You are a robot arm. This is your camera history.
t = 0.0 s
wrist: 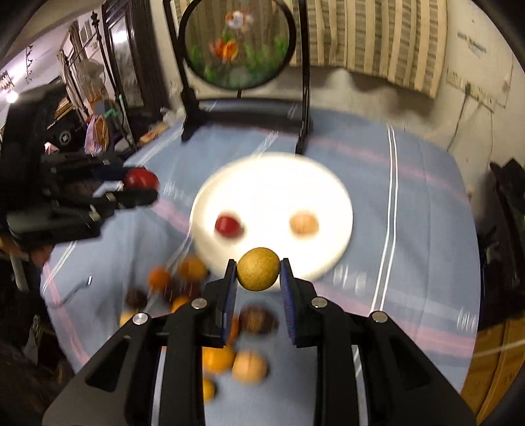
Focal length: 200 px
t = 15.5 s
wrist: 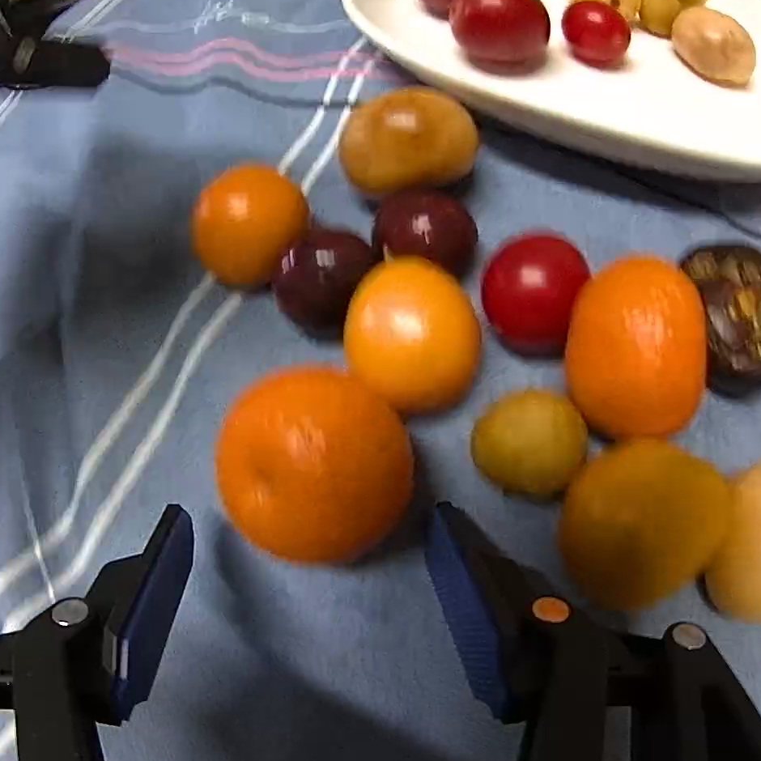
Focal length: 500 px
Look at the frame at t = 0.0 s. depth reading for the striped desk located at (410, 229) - 0.270 m
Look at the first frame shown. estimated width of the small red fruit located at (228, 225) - 0.043 m
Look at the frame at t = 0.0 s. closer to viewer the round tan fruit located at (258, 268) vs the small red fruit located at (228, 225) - The round tan fruit
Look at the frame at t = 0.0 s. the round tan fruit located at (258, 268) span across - 0.023 m
